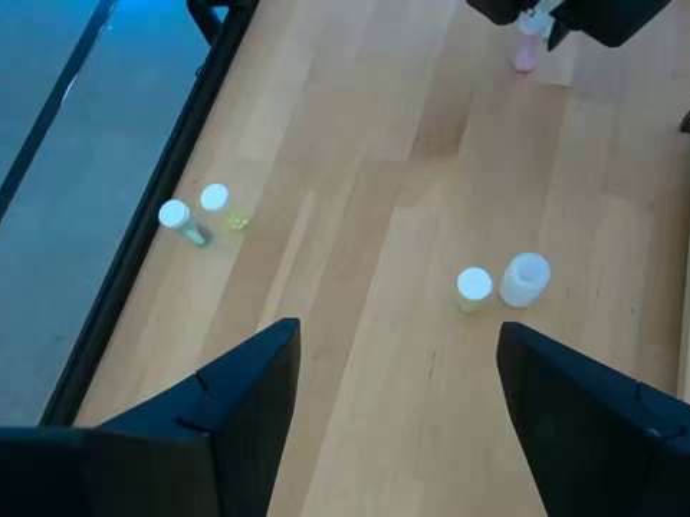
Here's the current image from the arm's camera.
Query: What distance is the point at [86, 250] from the camera at? Use centimeters.
Result: 158.8
Query: I want to know how far the point at [299, 25] is from the camera. Use centimeters.
Result: 56.7
Query: What's the extra depth of the point at [511, 151] beyond the point at [397, 490]? Use centimeters.
Result: 7.7
Query: Distance of the point at [115, 408] from the lens? Use centimeters.
Result: 45.3
Query: the depth at the point at [475, 239]? Use centimeters.
Result: 44.2
Query: depth from camera for the point at [433, 69]
Use centimeters.
Result: 51.1
